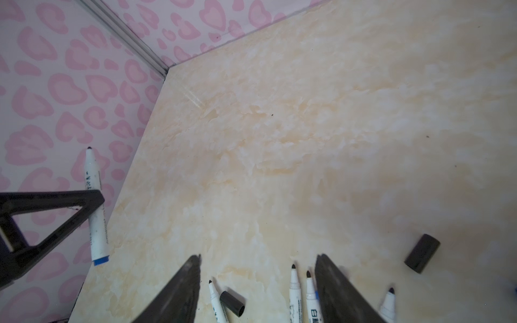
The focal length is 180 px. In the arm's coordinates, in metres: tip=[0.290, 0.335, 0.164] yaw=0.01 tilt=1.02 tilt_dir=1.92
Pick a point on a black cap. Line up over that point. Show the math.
Black cap: pixel (419, 257)
Where the gripper would land: (317, 260)
Offset right in the picture ≈ 0.097 m
Offset up in the picture ≈ 0.002 m
Picture right, in the arm's axes = (cos(yaw), sin(yaw)) = (cos(0.01), sin(0.01)) = (1.000, 0.010)
Picture up, in the arm's axes = (-sin(yaw), cos(yaw)) = (-0.010, 1.000)
Move = offset right × picture right + offset up × picture up = 0.097 × (1.000, 0.010) + 0.002 × (-0.010, 1.000) = (0.097, 0.003) m
Target = tip + move = (0.290, 0.335) + (0.097, 0.003) = (0.387, 0.338) m
Length of the move = √(0.097² + 0.003²) = 0.097 m
Lined up already (within 0.02 m)? 0.097 ≥ 0.02, so no
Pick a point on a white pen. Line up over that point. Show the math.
White pen: pixel (99, 247)
Where the gripper would land: (317, 260)
Offset right in the picture ≈ -0.190 m
Offset up in the picture ≈ 0.014 m
Picture right, in the arm's axes = (cos(yaw), sin(yaw)) = (cos(0.01), sin(0.01)) = (1.000, 0.010)
Picture up, in the arm's axes = (-sin(yaw), cos(yaw)) = (-0.010, 1.000)
Move = offset right × picture right + offset up × picture up = -0.190 × (1.000, 0.010) + 0.014 × (-0.010, 1.000) = (-0.190, 0.012) m
Target = tip + move = (0.290, 0.335) + (-0.190, 0.012) = (0.100, 0.347) m
Length of the move = √((-0.190)² + 0.012²) = 0.190 m
Lined up already (within 0.02 m)? 0.190 ≥ 0.02, so no
